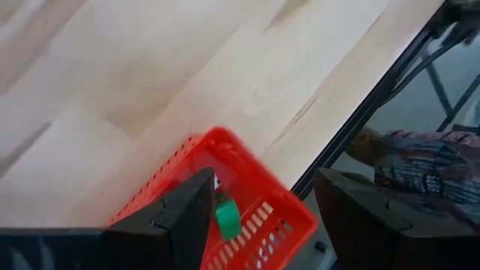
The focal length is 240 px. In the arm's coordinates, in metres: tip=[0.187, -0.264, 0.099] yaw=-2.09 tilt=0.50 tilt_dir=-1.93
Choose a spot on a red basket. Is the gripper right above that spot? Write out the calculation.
Red basket: pixel (233, 139)
Where the gripper would land: (198, 133)
Error right in the image ≈ 0.002 m
Error up in the image ≈ 0.010 m, ignoring height (the point only appears below the landing spot because of the viewpoint)
Image right, in the arm's axes = (cos(yaw), sin(yaw)) = (cos(-2.09), sin(-2.09)) = (-0.496, -0.868)
Image up, in the arm's axes = (-sin(yaw), cos(yaw)) = (0.868, -0.496)
Move = error right × image right + error up × image up = 0.002 × (-0.496, -0.868) + 0.010 × (0.868, -0.496) = (0.008, -0.007) m
Target = tip + move = (0.187, -0.264) + (0.008, -0.007) = (0.195, -0.271) m
Length of the move = √(0.008² + (-0.007)²) = 0.011 m
Lined up (within 0.02 m)? 0.011 < 0.02, so yes
